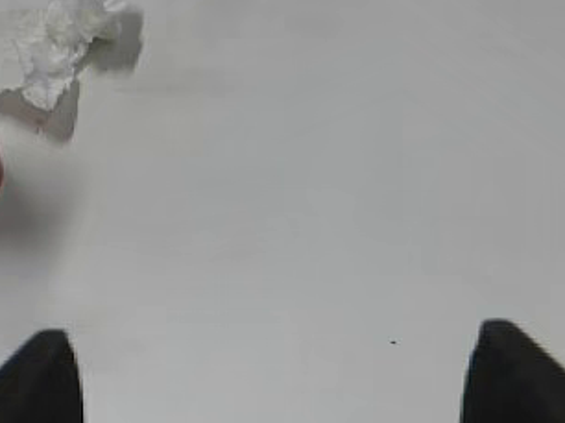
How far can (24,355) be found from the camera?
11.0cm

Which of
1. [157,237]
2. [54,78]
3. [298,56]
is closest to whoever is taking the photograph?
[157,237]

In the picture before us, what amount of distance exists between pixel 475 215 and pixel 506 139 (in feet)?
0.173

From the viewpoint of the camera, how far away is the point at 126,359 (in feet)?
1.146

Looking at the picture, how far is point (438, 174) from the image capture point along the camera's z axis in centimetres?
42.0

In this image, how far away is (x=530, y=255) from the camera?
1.295ft

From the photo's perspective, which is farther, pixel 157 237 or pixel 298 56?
pixel 298 56

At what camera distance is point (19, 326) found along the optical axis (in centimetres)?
35.5

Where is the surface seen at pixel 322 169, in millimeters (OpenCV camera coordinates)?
(18, -20, 418)

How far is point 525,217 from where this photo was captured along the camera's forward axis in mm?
408

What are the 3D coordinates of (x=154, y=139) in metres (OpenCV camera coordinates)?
(-0.060, -0.034, 0.422)

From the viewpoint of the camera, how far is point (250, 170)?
0.414 m

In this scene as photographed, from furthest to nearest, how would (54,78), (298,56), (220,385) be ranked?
(298,56)
(54,78)
(220,385)

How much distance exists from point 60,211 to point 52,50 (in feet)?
0.286

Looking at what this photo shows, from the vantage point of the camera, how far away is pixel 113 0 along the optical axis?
1.448ft

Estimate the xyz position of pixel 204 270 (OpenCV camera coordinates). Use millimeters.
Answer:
(-33, 25, 378)

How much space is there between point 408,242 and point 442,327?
0.144 feet

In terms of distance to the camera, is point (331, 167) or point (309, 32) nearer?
point (331, 167)

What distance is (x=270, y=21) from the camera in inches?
18.89

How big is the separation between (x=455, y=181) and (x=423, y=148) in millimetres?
24

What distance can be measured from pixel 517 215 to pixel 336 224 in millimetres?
83

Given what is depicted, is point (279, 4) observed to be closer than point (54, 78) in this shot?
No

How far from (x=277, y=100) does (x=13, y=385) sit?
0.351 m
